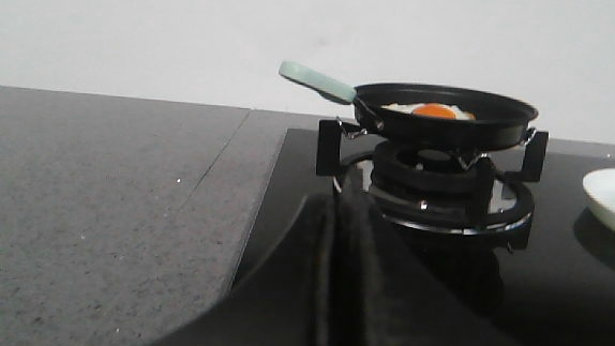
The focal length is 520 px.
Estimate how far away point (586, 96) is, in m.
0.75
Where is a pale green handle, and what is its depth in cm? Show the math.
Location: (317, 80)
Edges: (279, 66), (354, 99)
Size in pixels = √((354 − 279)² + (99 − 66)²) = 82 px
True size ≈ 6.5 cm
Depth = focal length × true size / size in pixels = 520 × 6.5 / 82 = 41.2 cm
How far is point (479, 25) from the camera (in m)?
0.72
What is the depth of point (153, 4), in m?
0.71
